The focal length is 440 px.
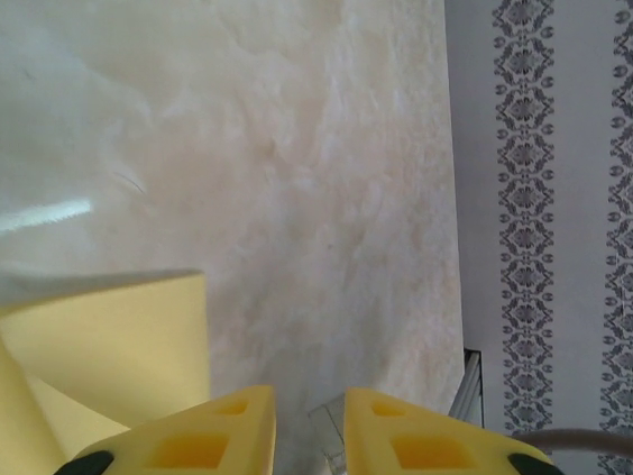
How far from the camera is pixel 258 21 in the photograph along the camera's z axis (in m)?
0.214

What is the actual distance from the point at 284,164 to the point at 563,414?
688 mm

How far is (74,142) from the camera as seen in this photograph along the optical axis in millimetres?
135

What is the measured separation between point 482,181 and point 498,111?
0.098m

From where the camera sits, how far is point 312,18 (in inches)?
10.18

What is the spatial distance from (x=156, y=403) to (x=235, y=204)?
0.089 meters

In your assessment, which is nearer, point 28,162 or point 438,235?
point 28,162

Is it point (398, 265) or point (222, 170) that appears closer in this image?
point (222, 170)

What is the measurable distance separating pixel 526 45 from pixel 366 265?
43.6 cm

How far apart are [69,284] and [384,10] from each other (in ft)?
1.053

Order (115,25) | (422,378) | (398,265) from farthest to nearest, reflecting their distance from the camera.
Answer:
(422,378) > (398,265) > (115,25)

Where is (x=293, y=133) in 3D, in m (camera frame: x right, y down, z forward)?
(-0.013, -0.057, 0.241)

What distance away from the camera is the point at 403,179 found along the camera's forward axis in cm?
39.5

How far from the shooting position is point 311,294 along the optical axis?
26.0cm

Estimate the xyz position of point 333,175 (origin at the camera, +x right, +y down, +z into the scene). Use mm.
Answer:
(11, -39, 283)

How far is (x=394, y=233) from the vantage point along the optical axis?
1.235 feet

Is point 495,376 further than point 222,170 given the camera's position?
Yes

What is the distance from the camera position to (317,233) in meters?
0.265

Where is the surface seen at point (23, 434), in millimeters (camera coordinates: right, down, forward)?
(-83, 56, 121)

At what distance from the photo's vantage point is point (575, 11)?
548 millimetres

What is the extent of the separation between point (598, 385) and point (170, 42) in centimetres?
74.3

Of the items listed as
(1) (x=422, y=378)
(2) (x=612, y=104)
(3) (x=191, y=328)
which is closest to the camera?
(3) (x=191, y=328)

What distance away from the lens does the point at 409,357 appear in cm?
41.6
